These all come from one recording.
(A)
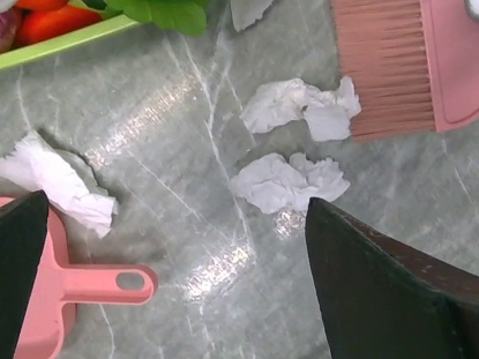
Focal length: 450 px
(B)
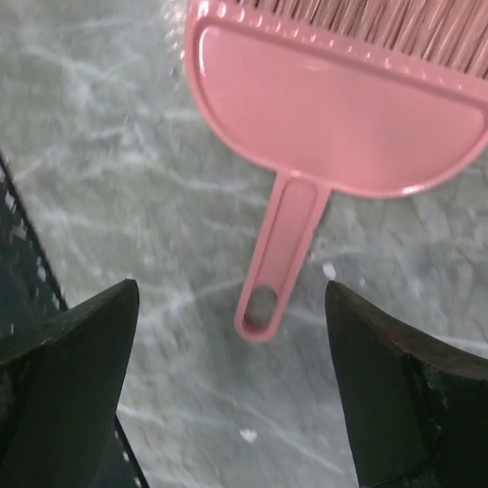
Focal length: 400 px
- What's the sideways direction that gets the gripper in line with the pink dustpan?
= right
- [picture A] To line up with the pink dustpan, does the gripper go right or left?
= left
